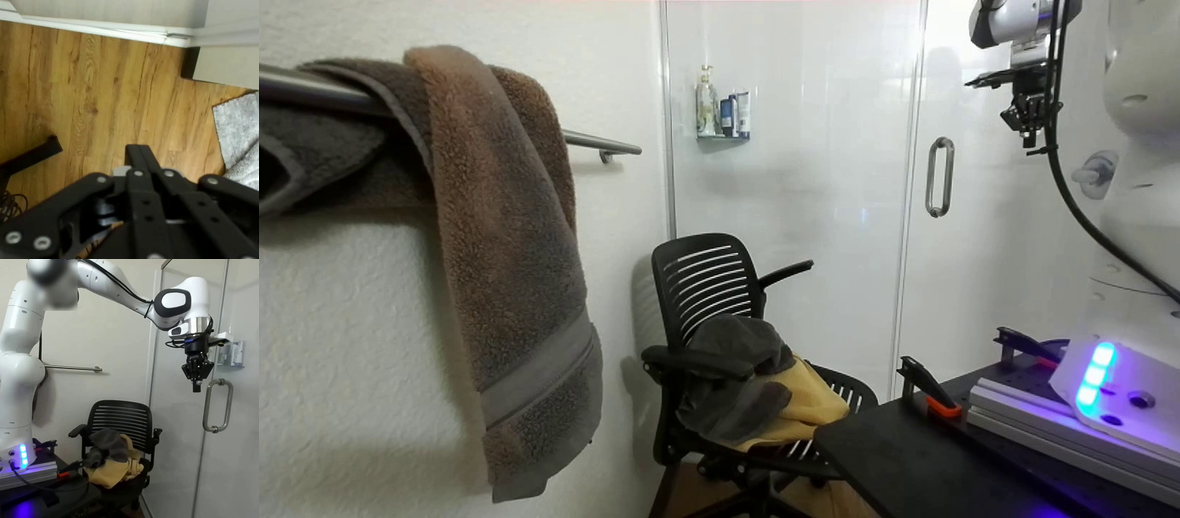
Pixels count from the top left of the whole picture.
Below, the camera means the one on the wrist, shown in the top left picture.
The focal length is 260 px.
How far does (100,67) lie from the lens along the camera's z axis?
3.966 feet

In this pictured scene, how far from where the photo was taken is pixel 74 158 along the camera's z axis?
4.256 ft

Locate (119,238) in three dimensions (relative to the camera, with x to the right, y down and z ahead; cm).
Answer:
(-0.4, 3.6, 8.8)

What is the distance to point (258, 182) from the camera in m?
1.569

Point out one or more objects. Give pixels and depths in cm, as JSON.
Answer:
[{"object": "gray mat", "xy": [244, 126], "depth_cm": 145.9}]

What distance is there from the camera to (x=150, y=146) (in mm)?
1402

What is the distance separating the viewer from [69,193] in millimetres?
106

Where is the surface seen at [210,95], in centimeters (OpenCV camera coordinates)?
(40.1, -16.9, 139.8)

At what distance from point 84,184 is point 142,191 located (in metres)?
0.025

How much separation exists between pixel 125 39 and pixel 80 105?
36.1 centimetres

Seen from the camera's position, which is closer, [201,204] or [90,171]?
[201,204]

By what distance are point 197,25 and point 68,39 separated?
57.8cm

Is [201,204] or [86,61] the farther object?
[86,61]

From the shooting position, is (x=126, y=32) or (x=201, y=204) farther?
(x=126, y=32)

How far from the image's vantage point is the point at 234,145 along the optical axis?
149.0 cm

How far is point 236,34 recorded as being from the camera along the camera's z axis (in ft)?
3.088

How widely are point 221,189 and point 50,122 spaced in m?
1.169

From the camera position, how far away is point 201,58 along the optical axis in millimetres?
1156
